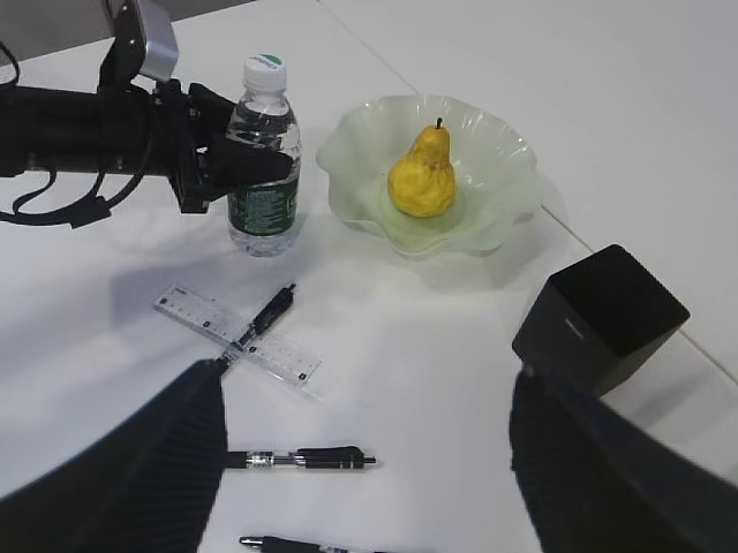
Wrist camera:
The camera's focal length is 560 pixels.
Q: How far is pixel <662, 138> from me, looking through this camera? In centimetres, please. Return JSON.
A: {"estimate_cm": 68.4}
Q: Pixel <344, 240> — depth? In centimetres, please. Return JSON.
A: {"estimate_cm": 55.4}
Q: If you measured straight from pixel <482, 340> to pixel <443, 204> with a ruler, what would you get? In centimetres, please. Return JSON.
A: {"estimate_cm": 13.9}
Q: Depth of pixel <494, 113> from the viewer? In centimetres, please. Return JSON.
A: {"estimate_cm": 69.6}
Q: When you look at this photo, can you tell me which of the two, pixel <185, 519> or pixel <443, 204>, is positioned farther away from the camera that took it? Return JSON.
A: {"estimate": "pixel <443, 204>"}
Q: What's the z-distance of pixel <597, 281> from the camera? In centimetres, please. Return JSON.
A: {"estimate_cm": 41.3}
Q: what depth is pixel <482, 340> at
In centimetres, please. Return JSON.
A: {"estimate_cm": 49.5}
Q: Report the point-to-point distance between pixel <344, 240> and pixel <185, 519>. In centimetres, please. Return JSON.
A: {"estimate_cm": 46.2}
